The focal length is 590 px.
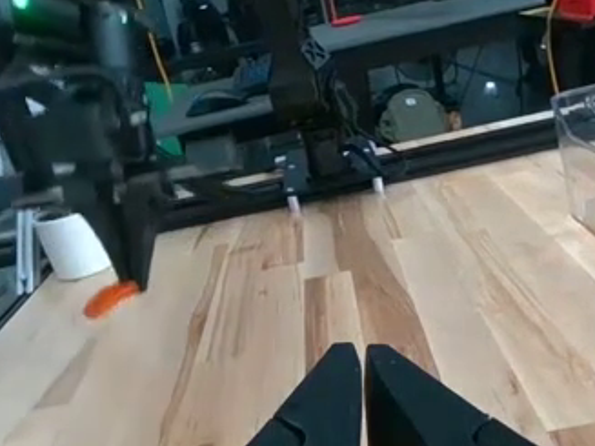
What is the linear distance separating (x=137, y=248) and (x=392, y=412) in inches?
14.53

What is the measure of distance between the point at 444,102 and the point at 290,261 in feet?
8.369

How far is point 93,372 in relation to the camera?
471 millimetres

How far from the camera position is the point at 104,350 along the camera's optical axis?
0.502 meters

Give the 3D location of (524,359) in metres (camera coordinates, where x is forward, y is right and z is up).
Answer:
(0.361, 0.142, -0.085)

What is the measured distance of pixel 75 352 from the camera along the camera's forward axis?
1.688 ft

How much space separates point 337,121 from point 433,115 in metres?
2.398

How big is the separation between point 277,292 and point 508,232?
0.219 m

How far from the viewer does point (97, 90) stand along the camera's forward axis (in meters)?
0.387

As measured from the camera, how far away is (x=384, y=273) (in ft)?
1.699

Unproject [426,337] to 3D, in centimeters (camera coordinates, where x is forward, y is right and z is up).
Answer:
(41.0, 9.0, -8.1)

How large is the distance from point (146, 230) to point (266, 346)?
0.124 metres

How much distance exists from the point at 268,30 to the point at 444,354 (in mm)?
425

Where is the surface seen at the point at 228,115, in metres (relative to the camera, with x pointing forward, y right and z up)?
(1.024, -0.117, 0.180)

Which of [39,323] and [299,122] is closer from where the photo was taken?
[39,323]

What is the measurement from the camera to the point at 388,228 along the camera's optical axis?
612mm

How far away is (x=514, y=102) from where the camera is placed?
9.272 feet

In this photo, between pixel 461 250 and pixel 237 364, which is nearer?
pixel 237 364

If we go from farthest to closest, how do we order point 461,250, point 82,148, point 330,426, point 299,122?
point 299,122, point 461,250, point 82,148, point 330,426

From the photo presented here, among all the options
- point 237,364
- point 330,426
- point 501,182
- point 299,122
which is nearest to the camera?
point 330,426

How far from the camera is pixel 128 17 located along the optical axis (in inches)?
17.12

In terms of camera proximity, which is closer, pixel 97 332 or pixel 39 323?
pixel 97 332

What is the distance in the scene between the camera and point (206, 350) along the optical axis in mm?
465
